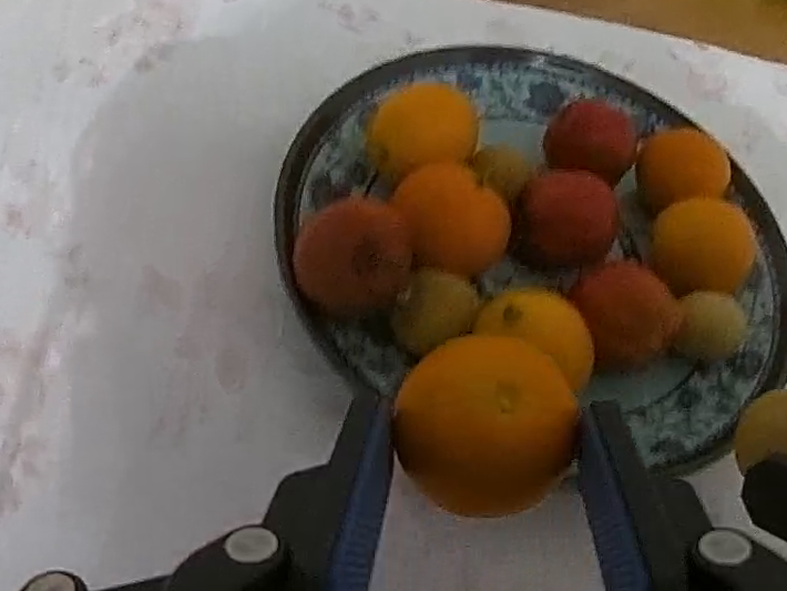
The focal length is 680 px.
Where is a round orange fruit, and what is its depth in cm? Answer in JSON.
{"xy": [486, 413], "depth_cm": 11.2}
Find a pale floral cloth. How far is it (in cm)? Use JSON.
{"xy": [23, 347], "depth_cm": 16.2}
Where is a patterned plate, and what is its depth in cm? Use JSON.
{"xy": [676, 407], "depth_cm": 19.4}
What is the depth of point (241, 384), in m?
0.175
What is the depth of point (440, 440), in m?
0.112
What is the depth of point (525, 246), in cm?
20.7
